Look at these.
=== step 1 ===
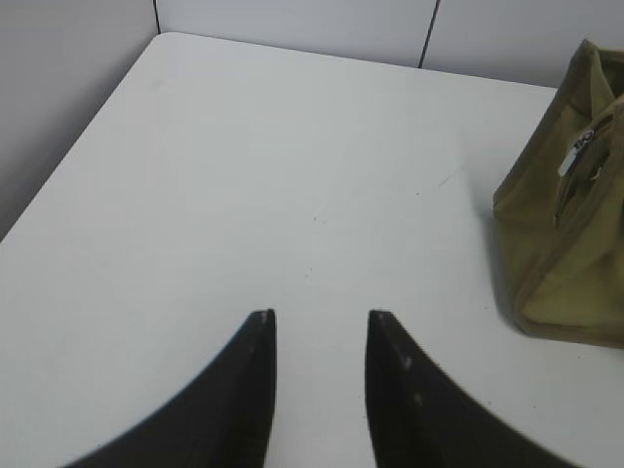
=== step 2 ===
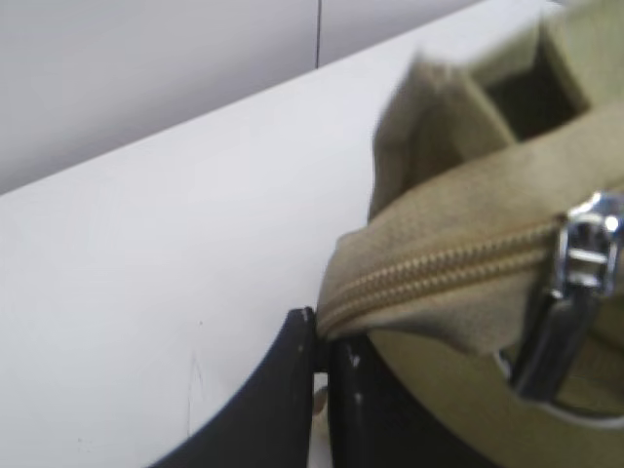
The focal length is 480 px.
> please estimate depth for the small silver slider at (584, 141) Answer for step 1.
Approx. 34.5 centimetres
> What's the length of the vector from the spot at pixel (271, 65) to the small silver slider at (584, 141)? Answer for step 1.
Approx. 43.6 centimetres
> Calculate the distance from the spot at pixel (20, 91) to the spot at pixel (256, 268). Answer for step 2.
Approx. 23.2 centimetres
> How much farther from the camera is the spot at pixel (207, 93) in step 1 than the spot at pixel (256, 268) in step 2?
28.0 centimetres
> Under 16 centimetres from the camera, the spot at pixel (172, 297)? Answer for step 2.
No
